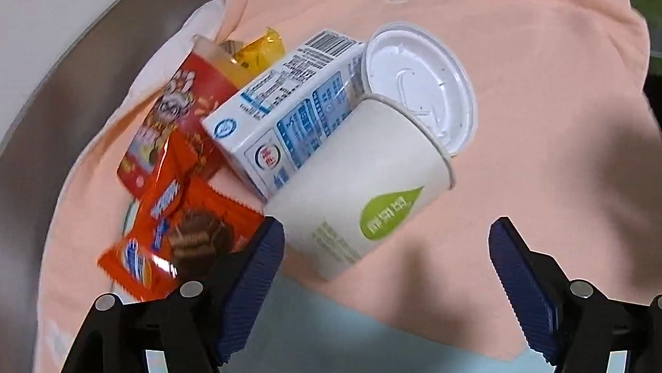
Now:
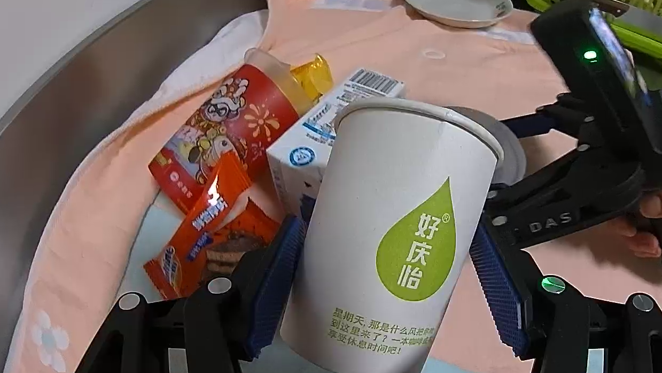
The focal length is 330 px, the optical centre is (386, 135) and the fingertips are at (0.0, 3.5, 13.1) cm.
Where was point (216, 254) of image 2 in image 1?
[178, 239]
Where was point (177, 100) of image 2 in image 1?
[142, 101]
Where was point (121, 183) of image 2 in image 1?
[101, 190]
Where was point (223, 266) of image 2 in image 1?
[187, 250]
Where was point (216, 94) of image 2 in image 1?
[166, 90]
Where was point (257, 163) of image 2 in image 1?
[214, 154]
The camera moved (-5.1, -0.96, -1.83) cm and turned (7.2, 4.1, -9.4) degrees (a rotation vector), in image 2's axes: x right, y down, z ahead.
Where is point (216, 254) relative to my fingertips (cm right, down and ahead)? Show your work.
In image 1: (178, 239)
Lens distortion: too large to triangulate
Depth by eye ≈ 16.3 cm
Right of the camera ≈ -9.8 cm
Down from the camera ≈ 6.9 cm
Offset = (right, down, depth) - fingertips = (-9.8, 6.9, 16.3) - (0.0, 3.5, 13.1) = (-9.8, 3.4, 3.2) cm
Is that point where the fingertips would close? no
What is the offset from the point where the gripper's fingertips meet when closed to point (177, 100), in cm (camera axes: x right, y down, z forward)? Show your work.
In image 1: (142, 101)
Lens distortion: too large to triangulate
Depth by eye ≈ 25.5 cm
Right of the camera ≈ -19.0 cm
Down from the camera ≈ -3.1 cm
Offset = (right, down, depth) - fingertips = (-19.0, -3.1, 25.5) - (0.0, 3.5, 13.1) = (-19.0, -6.6, 12.4) cm
Is that point where the fingertips would close? no
